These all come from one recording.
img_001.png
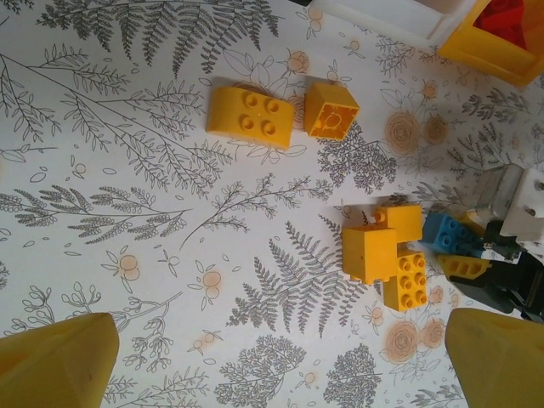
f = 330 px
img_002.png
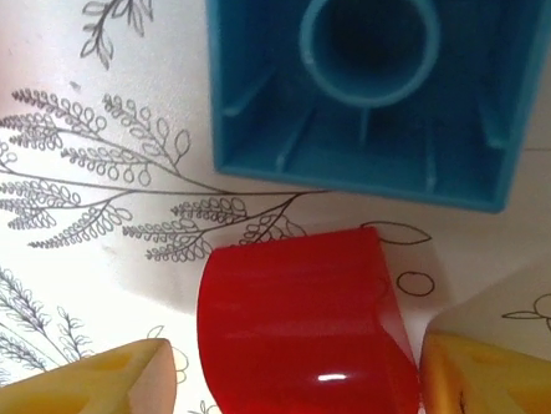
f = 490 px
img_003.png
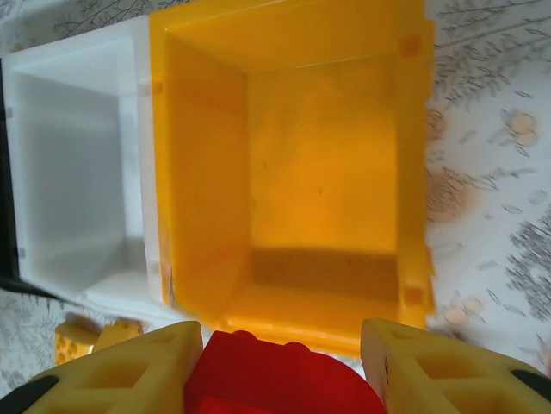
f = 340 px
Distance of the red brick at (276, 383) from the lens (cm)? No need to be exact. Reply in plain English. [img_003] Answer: Along the camera's viewing axis, the red brick at (276, 383) is 8cm out.
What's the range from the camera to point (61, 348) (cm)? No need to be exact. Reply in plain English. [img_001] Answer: Point (61, 348) is at a depth of 7cm.
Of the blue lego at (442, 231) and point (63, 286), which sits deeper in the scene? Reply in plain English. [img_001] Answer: Between the blue lego at (442, 231) and point (63, 286), the object deeper in the scene is the blue lego at (442, 231).
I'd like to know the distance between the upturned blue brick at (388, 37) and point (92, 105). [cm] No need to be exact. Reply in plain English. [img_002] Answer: The segment joining the upturned blue brick at (388, 37) and point (92, 105) has a length of 5cm.
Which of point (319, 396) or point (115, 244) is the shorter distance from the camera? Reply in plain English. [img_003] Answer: Comparing how far point (319, 396) and point (115, 244) are from the camera, the nearer is point (319, 396).
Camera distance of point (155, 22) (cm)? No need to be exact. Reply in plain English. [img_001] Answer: Point (155, 22) appears at a camera distance of 22cm.
